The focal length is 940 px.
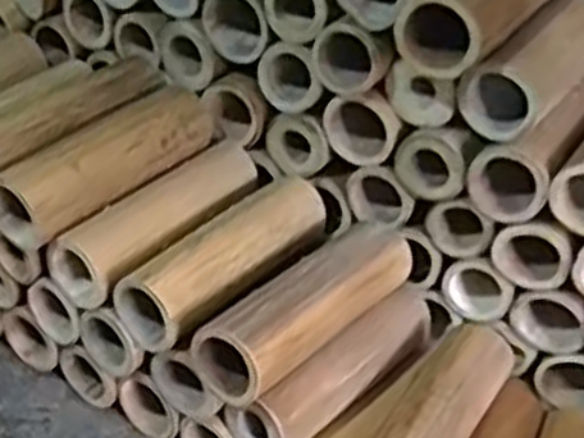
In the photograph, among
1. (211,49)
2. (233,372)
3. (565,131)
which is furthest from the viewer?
(211,49)

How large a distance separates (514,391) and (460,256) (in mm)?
107

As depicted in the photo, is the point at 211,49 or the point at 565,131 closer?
the point at 565,131

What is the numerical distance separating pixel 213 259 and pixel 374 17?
193 millimetres

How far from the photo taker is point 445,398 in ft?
2.068

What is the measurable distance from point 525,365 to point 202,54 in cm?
33.5

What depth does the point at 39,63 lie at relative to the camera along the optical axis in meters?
0.799

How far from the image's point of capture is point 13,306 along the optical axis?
28.05 inches

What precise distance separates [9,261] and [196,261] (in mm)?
155

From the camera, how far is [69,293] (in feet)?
2.196

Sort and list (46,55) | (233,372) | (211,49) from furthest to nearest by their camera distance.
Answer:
(46,55), (211,49), (233,372)

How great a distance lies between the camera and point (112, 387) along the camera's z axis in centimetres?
68.4

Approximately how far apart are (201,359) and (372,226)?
0.556 feet

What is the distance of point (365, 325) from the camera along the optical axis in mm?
673

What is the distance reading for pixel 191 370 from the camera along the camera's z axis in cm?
62.1

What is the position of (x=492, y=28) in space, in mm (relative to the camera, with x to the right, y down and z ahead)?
(119, -114, 593)

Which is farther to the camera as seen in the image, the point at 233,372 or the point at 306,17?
the point at 306,17

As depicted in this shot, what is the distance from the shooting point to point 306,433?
617 mm

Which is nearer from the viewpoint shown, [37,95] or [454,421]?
[454,421]

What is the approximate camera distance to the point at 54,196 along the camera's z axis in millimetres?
625

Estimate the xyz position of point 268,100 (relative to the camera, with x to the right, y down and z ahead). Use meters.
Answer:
(-0.018, -0.089, 0.717)

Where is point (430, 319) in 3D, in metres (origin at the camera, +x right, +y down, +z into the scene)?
(0.104, 0.076, 0.726)

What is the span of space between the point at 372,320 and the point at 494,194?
4.76 inches
